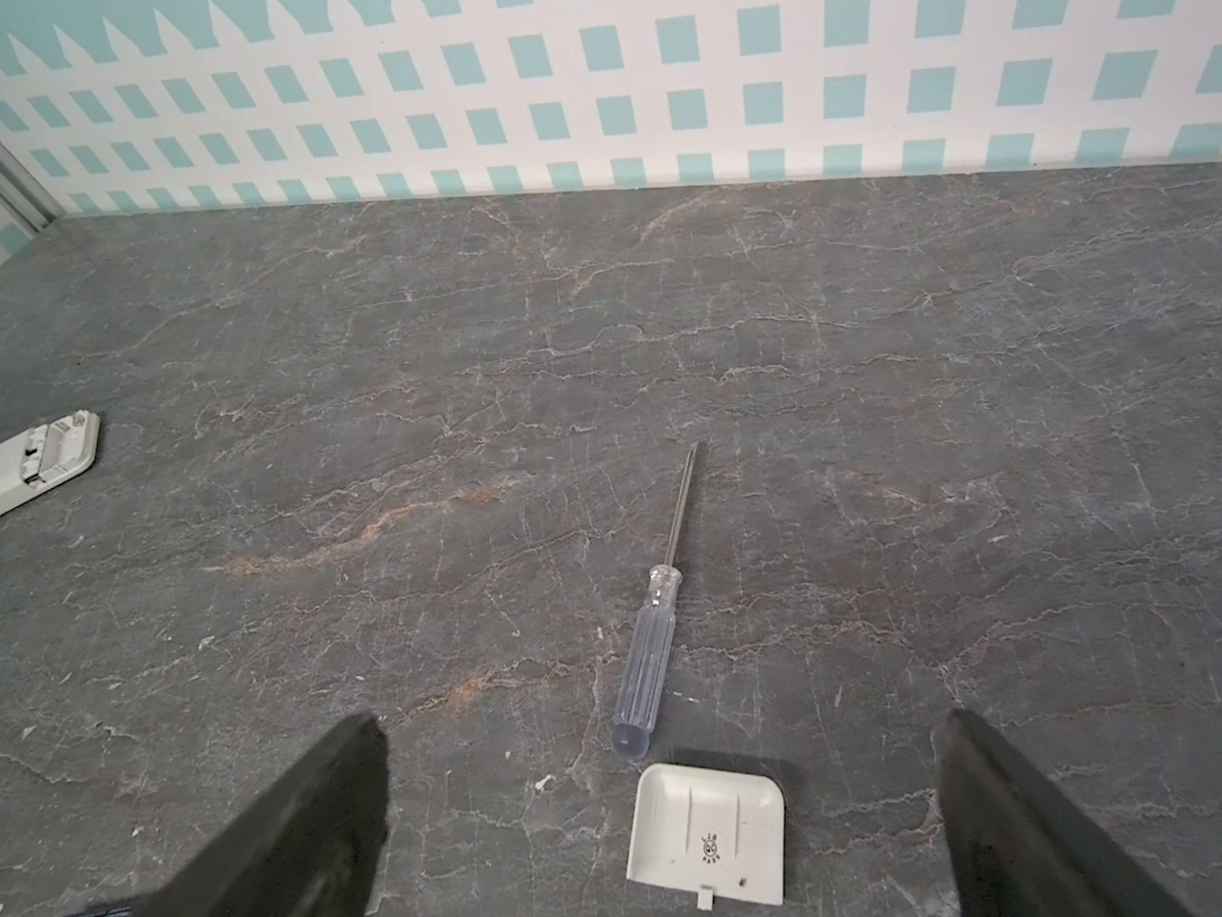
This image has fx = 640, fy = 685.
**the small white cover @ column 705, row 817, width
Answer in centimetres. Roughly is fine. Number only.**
5

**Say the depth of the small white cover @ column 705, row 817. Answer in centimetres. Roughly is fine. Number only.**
24

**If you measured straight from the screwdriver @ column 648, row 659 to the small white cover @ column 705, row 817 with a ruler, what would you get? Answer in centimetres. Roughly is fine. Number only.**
6

